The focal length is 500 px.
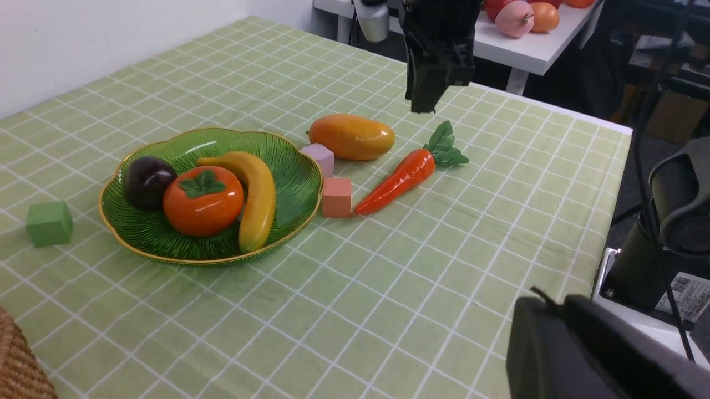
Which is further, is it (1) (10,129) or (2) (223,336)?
(1) (10,129)

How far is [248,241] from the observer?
53.5cm

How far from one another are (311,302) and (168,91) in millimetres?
517

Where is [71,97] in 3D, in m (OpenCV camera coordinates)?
(-0.464, -0.175, 0.812)

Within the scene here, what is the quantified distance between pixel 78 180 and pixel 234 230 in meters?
0.241

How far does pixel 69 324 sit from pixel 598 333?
0.506 metres

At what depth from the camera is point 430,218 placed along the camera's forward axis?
0.643 meters

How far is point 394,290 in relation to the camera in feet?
1.794

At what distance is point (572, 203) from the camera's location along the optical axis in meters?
0.684

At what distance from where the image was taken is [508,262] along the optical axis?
0.590 metres

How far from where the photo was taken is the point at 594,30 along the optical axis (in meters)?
1.561

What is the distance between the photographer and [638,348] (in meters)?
0.092

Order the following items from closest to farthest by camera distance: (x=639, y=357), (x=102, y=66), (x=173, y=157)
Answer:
1. (x=639, y=357)
2. (x=173, y=157)
3. (x=102, y=66)

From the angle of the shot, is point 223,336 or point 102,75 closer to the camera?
point 223,336

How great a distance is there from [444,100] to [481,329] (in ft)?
1.597

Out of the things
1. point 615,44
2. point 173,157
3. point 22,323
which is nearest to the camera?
point 22,323

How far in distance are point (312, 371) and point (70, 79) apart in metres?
0.658

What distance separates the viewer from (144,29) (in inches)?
35.04

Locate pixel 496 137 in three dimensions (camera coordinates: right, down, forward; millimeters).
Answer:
(219, -109, 802)

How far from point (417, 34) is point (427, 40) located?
0.014 meters

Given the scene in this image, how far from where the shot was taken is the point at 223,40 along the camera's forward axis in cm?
102.2

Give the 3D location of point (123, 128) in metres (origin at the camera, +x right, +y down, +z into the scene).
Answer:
(-0.353, -0.116, 0.753)
